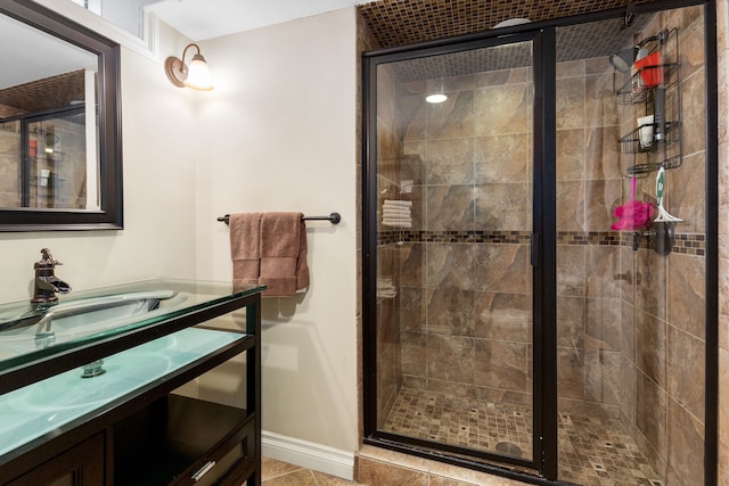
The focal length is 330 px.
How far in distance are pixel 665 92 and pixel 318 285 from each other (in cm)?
167

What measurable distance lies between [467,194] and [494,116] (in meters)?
0.43

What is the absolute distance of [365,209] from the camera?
1570 mm

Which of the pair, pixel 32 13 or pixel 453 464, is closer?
pixel 32 13

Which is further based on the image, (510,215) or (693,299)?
(510,215)

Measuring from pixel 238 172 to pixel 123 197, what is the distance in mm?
498

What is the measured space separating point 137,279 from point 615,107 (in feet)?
7.77

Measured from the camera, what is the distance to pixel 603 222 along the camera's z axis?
1.71 m

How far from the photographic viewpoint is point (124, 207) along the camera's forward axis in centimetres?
138

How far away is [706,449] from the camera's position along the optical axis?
3.81 feet

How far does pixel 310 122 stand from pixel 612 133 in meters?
1.50

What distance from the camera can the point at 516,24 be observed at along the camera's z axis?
1.39m

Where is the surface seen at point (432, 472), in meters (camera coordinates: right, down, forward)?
(0.29, 0.98, 1.42)

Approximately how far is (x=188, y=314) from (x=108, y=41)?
115 cm

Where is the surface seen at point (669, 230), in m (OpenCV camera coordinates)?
(1.27, -0.05, 1.39)

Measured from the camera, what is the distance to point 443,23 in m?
1.63

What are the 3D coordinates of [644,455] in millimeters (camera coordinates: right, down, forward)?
(1253, 954, 1495)

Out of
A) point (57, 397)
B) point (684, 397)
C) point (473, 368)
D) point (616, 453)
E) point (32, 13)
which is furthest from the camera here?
point (473, 368)

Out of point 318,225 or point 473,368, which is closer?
point 318,225

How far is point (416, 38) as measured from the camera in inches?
69.5

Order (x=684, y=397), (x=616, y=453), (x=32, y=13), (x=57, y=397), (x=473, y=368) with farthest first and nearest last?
(x=473, y=368), (x=616, y=453), (x=684, y=397), (x=32, y=13), (x=57, y=397)

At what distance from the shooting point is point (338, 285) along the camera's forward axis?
5.03 feet

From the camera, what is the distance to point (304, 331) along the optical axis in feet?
5.22
